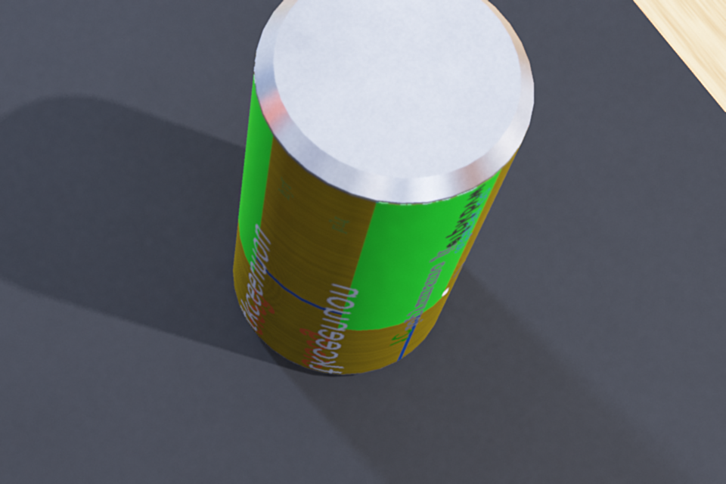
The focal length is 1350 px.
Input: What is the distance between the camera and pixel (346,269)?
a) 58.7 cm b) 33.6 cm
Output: b
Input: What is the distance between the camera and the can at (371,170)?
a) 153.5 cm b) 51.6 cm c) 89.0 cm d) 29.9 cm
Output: d
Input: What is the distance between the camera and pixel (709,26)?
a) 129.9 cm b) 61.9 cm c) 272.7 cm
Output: a
